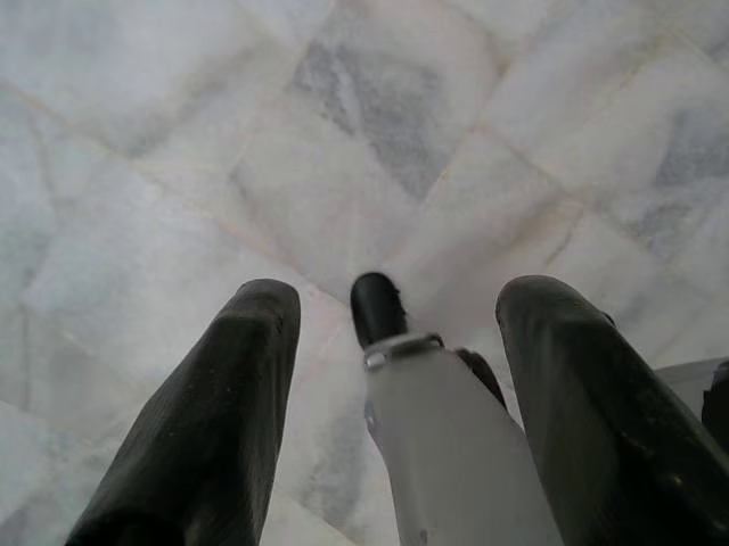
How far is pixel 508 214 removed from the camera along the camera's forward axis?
25.52 inches

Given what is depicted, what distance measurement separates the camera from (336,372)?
0.651 meters

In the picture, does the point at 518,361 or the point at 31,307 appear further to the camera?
the point at 31,307

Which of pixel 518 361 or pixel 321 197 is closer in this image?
pixel 518 361

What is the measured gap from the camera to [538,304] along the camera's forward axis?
8.9cm

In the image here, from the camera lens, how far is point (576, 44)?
24.77 inches

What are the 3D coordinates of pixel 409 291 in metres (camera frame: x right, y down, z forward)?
(0.057, 0.028, 0.648)

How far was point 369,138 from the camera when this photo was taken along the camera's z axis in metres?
0.626

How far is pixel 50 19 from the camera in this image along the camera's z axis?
600 millimetres

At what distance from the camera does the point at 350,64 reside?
616 mm

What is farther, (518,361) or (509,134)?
(509,134)

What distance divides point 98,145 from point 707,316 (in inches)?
34.92

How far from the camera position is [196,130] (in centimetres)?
61.4

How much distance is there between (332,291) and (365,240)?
84mm

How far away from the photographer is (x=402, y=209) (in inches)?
25.08

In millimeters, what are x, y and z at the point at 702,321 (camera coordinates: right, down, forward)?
(490, 73, 678)

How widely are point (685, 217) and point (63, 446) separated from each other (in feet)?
3.089

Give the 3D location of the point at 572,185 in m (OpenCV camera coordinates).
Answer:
(0.285, -0.120, 0.648)

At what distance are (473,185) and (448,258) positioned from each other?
10.6 centimetres

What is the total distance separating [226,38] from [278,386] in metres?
0.646

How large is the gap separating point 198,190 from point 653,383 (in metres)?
0.627
